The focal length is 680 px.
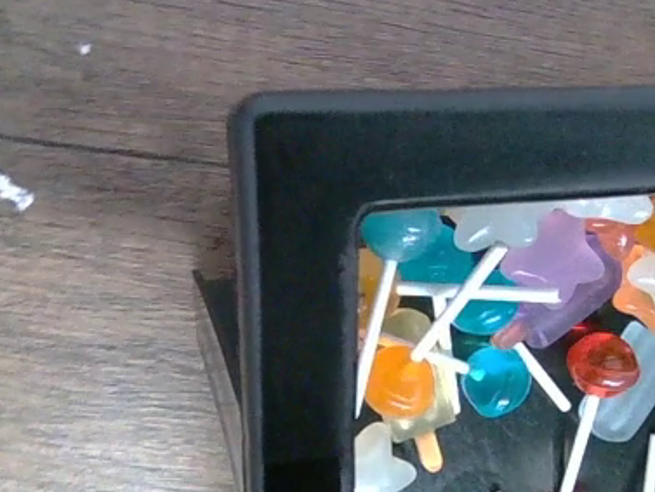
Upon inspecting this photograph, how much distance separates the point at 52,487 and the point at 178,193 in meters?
0.065

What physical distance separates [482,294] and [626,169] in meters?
0.069

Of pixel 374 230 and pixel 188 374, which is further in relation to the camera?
pixel 188 374

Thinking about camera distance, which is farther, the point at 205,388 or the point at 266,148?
the point at 205,388

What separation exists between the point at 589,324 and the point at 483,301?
29mm

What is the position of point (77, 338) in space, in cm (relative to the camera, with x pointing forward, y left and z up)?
(13.0, 4.9, -1.8)

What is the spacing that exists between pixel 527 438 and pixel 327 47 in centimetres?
9.2

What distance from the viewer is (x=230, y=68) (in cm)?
13.1

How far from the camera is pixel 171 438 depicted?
0.451ft

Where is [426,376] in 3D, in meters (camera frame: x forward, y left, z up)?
(0.132, -0.019, -0.025)

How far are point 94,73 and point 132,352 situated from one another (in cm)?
5.3

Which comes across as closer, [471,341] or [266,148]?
[266,148]

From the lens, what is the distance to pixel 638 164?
63mm

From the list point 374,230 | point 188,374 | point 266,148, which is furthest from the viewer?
point 188,374

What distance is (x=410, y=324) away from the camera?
0.131 metres

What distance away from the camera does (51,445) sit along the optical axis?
0.432 feet

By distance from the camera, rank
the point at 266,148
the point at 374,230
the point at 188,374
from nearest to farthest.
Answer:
1. the point at 266,148
2. the point at 374,230
3. the point at 188,374

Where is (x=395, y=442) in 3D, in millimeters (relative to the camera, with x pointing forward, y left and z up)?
(140, -14, -41)

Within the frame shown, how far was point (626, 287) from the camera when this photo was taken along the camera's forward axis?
142 mm

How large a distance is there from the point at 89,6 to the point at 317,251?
88 mm

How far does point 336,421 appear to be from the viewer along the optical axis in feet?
0.202

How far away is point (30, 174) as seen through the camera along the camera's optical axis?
124 mm

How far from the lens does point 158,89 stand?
5.04 inches
